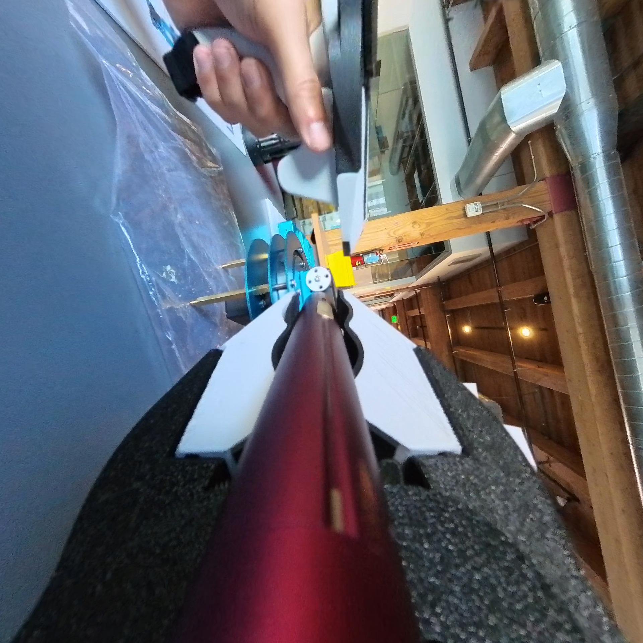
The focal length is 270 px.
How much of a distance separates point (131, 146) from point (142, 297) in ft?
0.305

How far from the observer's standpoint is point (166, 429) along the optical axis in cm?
6.7

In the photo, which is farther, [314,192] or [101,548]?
[314,192]

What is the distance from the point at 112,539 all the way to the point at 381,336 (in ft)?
0.281

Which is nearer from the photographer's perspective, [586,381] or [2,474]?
[2,474]

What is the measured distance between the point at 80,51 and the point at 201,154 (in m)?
0.111

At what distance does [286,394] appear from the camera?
6.4 cm

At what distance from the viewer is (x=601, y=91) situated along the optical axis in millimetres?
1989

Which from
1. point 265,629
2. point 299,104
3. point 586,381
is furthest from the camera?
point 586,381

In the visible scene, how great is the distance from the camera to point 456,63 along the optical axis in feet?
13.109

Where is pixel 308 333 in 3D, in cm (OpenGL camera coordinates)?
(-0.4, -0.4, -9.2)

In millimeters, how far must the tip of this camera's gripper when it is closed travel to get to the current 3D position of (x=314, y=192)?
80

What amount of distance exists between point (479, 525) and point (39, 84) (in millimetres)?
211

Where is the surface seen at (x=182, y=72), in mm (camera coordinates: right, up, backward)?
(-89, 159, -172)

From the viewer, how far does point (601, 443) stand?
2381mm

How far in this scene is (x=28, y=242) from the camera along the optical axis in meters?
0.100

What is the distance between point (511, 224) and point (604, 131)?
2.683 feet

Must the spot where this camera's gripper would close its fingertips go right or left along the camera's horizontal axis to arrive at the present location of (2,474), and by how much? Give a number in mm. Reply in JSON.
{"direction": "left", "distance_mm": 96}

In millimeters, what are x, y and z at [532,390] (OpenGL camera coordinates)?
(3405, -1122, -4357)

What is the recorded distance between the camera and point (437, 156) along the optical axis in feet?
13.277

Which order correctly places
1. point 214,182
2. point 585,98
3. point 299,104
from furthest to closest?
point 585,98, point 214,182, point 299,104

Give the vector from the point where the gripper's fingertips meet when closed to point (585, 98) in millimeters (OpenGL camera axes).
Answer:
(1982, 1658, -1869)

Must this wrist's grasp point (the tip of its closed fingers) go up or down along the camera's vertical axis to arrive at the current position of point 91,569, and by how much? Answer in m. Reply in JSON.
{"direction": "down", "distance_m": 0.057}

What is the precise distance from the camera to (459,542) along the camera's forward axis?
45mm

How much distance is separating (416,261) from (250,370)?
5031 millimetres

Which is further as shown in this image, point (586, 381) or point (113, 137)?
point (586, 381)

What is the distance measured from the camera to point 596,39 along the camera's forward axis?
1.994m
